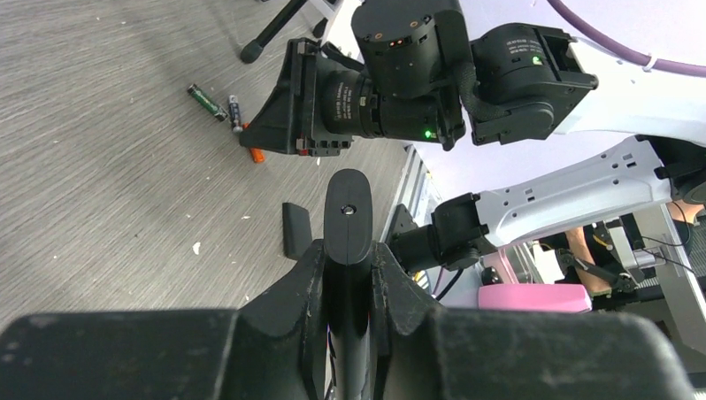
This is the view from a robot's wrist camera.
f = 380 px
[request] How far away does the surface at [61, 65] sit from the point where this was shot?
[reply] 27.1 cm from the camera.
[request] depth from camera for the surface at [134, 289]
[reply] Estimated at 26.0 cm.
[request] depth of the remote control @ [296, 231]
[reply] The depth is 41.2 cm.
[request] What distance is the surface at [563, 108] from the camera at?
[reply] Maybe 27.8 cm.
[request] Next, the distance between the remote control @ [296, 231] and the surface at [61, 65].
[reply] About 24.3 cm apart.
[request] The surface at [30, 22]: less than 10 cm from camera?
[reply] no
